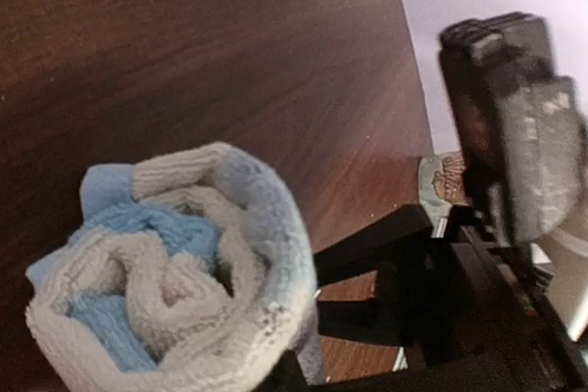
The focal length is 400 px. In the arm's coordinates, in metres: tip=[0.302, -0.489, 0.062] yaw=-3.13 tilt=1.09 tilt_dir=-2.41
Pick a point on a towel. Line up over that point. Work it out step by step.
Towel: pixel (211, 326)
Where the gripper would land: (146, 335)
Error right in the image ≈ -0.025 m, after correcting for the viewing angle (in raw pixels, the point is right of the landing spot)
Error up in the image ≈ 0.016 m
Image right, in the arm's axes = (cos(yaw), sin(yaw)) = (cos(-3.13), sin(-3.13)) = (-1.000, -0.012)
Image up, in the arm's axes = (-sin(yaw), cos(yaw)) = (0.012, -1.000)
Move = error right × image right + error up × image up = -0.025 × (-1.000, -0.012) + 0.016 × (0.012, -1.000) = (0.025, -0.016) m
New position = tip + move = (0.302, -0.489) + (0.025, -0.016) = (0.327, -0.505) m
Distance to move = √(0.025² + (-0.016)²) = 0.030 m
Lined up before moving (within 0.02 m)? 0.030 ≥ 0.02, so no
